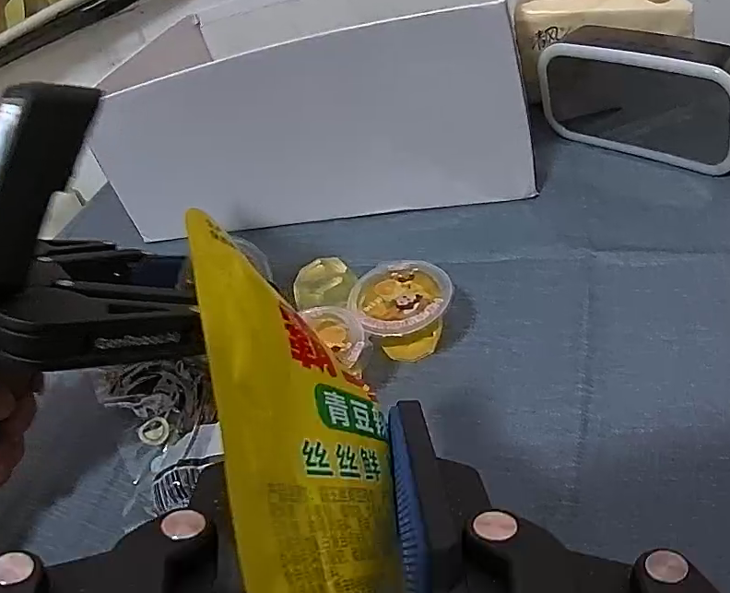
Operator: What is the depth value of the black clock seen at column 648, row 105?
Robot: The camera is 29.4 cm from the black clock seen at column 648, row 105.
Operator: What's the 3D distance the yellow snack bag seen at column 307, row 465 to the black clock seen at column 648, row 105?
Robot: They're about 31.0 cm apart.
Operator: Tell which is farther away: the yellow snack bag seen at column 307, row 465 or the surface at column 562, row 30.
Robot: Farther: the surface at column 562, row 30
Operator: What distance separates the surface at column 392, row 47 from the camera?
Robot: Looks like 27.0 cm.
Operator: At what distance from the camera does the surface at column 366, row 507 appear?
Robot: The camera is 9.1 cm from the surface at column 366, row 507.
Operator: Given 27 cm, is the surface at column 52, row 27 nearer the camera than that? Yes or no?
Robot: No.
